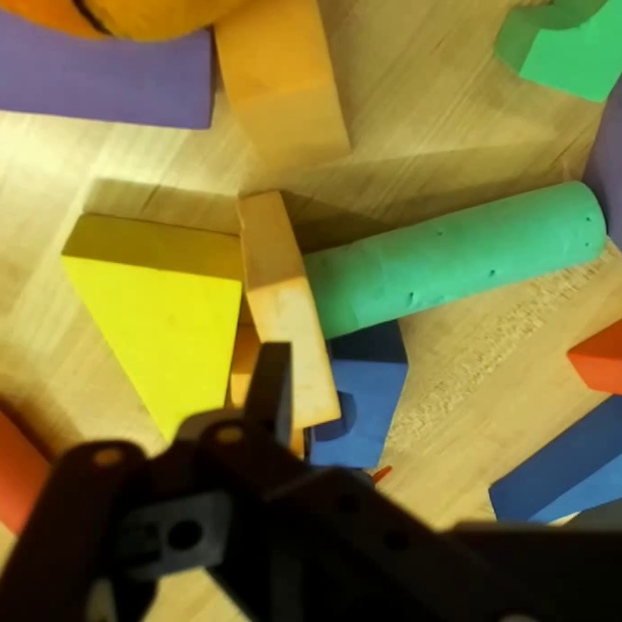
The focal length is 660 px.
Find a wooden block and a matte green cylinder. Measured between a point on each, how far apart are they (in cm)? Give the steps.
Wooden block: at (270, 35), depth ≈ 21.8 cm
Matte green cylinder: at (508, 240), depth ≈ 28.0 cm
Difference across the image ≈ 11.1 cm
Depth difference = 28.0 − 21.8 = 6.2 cm
Straight-line distance = √(difference across the image² + depth difference²) = √(11.1² + 6.2²) = 12.7 cm
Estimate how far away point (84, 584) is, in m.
0.08
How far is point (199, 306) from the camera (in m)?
0.29
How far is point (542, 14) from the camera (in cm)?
24.9
